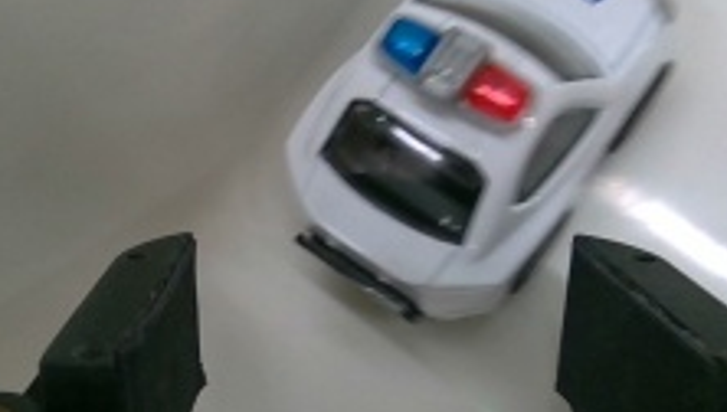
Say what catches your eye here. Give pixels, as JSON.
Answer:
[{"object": "white toy police car", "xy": [479, 132]}]

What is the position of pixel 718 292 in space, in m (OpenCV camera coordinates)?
(0.058, 0.014, 0.119)

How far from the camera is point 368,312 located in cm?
12.8

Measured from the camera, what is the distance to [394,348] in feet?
0.414

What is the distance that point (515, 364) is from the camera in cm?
12.2

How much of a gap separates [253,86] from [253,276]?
1.39 inches

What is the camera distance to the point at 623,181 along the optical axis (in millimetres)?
125

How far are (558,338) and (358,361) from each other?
0.035m

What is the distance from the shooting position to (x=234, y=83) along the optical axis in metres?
0.118

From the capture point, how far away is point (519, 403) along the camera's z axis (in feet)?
0.396

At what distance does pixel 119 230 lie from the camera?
0.119 meters

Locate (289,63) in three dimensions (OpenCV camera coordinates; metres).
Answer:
(-0.013, -0.025, 0.126)

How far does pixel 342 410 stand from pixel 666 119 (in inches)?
2.97

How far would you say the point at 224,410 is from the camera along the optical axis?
0.424 ft

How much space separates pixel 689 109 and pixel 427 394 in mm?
66
